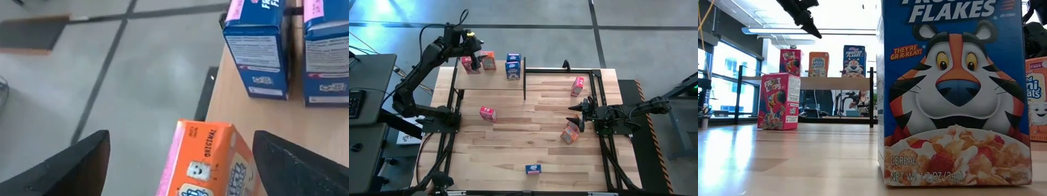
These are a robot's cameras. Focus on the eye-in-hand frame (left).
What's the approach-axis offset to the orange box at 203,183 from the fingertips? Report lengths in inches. 1.0 in
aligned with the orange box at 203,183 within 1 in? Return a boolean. False
